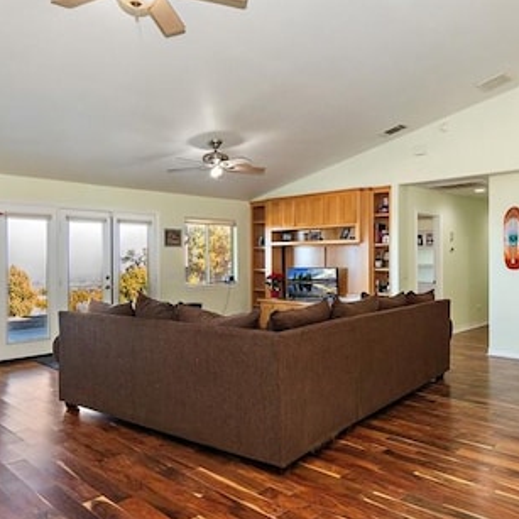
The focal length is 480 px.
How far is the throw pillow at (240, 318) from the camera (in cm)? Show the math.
Endpoints: (214, 323), (259, 317)
True size: about 30.6 cm
Size in pixels = sqrt((259 - 214)^2 + (323 - 317)^2) = 45 px
Depth = focal length * true size / size in pixels = 480 * 30.6 / 45 = 326.4 cm
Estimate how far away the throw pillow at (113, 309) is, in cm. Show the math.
Endpoints: (88, 306), (134, 310)
True size: about 37.8 cm
Size in pixels = sqrt((134 - 88)^2 + (310 - 306)^2) = 46 px
Depth = focal length * true size / size in pixels = 480 * 37.8 / 46 = 394.4 cm
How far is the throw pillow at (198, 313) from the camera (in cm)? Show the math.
Endpoints: (176, 311), (219, 316)
True size: about 30.8 cm
Size in pixels = sqrt((219 - 176)^2 + (316 - 311)^2) = 43 px
Depth = focal length * true size / size in pixels = 480 * 30.8 / 43 = 343.8 cm
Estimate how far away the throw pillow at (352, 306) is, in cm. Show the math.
Endpoints: (331, 309), (379, 304)
True size: about 37.3 cm
Size in pixels = sqrt((379 - 331)^2 + (309 - 304)^2) = 48 px
Depth = focal length * true size / size in pixels = 480 * 37.3 / 48 = 373.0 cm
